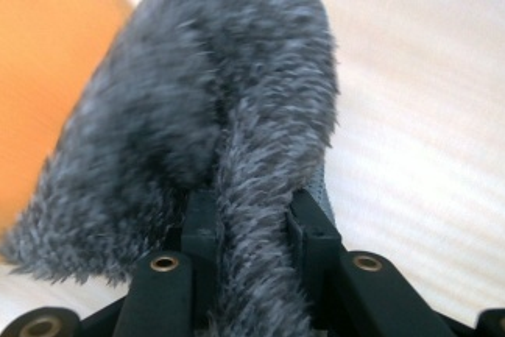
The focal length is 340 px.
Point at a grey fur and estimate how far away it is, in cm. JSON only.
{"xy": [223, 116], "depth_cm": 9.8}
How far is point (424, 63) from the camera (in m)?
0.198
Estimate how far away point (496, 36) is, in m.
0.206
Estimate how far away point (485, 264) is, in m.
0.164
